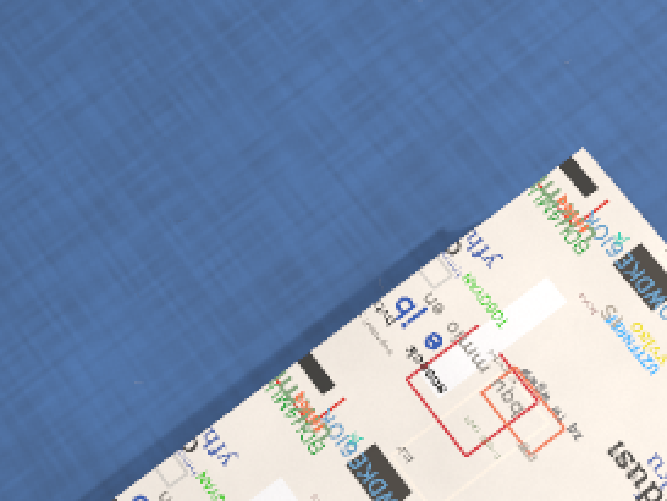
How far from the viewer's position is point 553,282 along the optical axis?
393 mm

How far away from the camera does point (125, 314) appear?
437mm

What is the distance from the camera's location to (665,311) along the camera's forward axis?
38.8 cm

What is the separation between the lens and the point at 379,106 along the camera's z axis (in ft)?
1.470

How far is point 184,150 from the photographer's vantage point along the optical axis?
0.450 meters
